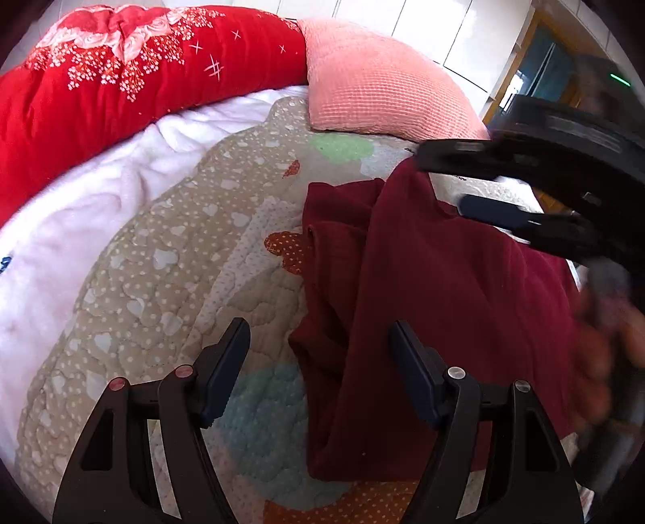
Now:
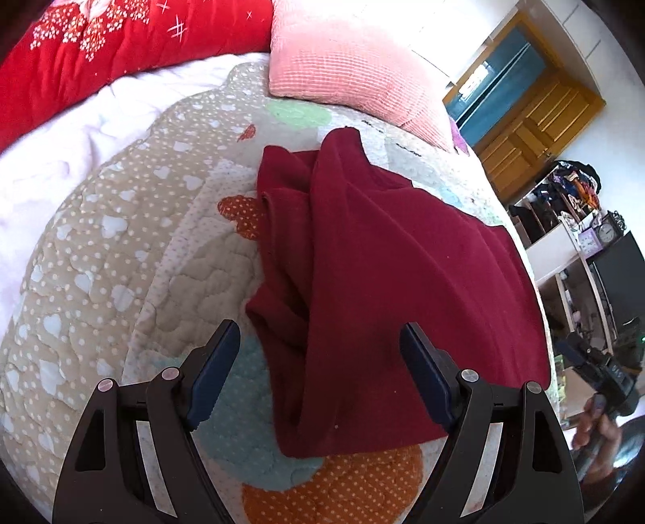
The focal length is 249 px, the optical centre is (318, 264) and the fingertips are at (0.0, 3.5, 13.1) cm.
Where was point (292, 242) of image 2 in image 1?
[335, 273]
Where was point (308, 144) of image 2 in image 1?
[351, 177]
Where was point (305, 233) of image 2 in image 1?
[350, 265]
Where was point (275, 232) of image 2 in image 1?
[318, 264]
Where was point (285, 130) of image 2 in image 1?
[329, 164]
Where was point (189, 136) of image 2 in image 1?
[235, 173]
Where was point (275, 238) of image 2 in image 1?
[319, 269]
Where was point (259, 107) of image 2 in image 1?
[302, 142]
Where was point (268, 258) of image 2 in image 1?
[312, 290]
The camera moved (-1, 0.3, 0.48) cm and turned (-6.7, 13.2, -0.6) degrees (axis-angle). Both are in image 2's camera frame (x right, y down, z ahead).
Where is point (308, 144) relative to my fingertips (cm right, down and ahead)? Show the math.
Same point in image 1: (351, 177)
Lens distortion: too large to triangulate
Estimated depth ≈ 24.2 cm
Right of the camera ≈ -1.1 cm
Down from the camera ≈ -12.6 cm
From the fingertips = (right, down, depth) - fingertips = (-1.1, -12.6, 24.2) - (0.0, 3.5, 13.1) = (-1.1, -16.1, 11.1) cm
Between the fingers? no
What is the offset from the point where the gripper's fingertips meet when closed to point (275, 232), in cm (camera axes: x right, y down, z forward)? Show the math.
Same point in image 1: (318, 264)
Lens distortion: small
Corrected for the turn = (318, 264) rotated by (6.7, -13.2, 0.6) degrees = (259, 234)
Disparity in x = 259 - 275 = -16 px
Pixels from centre = 259 - 318 = -59 px
Depth = (focal length * move right - pixels from centre * move ahead) / disparity = (249 * (-1) - (-59) * 0.48) / (-16) = (-249 - (-28.32)) / (-16) = -220.68 / (-16) = 13.8 cm
Right of the camera = (x - centre x) * depth / focal length = (275 - 318) * 13.8 / 249 = -2.4 cm
Down from the camera = (y - centre y) * depth / focal length = (232 - 264) * 13.8 / 249 = -1.8 cm
From the fingertips = (right, down, depth) - fingertips = (-2.4, -1.8, 13.8) - (0.0, 3.5, 13.1) = (-2.4, -5.3, 0.7) cm
Between the fingers? no
